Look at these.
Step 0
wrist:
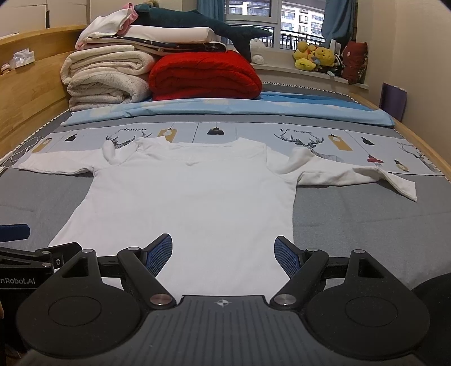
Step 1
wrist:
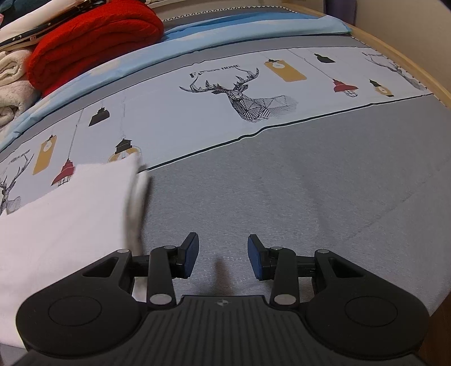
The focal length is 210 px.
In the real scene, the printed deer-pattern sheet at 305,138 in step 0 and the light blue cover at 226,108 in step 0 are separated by 375 millimetres, point to point.
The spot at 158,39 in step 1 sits 643 millimetres from the camera.
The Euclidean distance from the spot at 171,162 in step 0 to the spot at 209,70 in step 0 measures 621 millimetres.
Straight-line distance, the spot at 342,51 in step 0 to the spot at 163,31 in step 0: 1656 millimetres.
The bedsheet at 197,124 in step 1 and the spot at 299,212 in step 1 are 219 millimetres apart.
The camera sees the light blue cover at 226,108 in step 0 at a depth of 873 millimetres.
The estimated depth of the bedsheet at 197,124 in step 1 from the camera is 343 millimetres.
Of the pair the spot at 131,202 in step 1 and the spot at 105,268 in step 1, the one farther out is the spot at 131,202 in step 1.
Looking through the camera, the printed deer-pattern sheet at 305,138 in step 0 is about 683 millimetres away.
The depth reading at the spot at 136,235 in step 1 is 241 millimetres.
